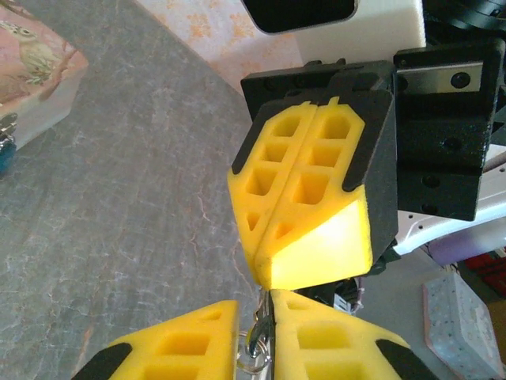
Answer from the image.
Where is the box at (32, 71) relative to my fingertips, in my own frame (cm)?
=> Left: 21.2 centimeters, up: 4.6 centimeters, forward: 24.2 centimeters
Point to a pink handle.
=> Not in view
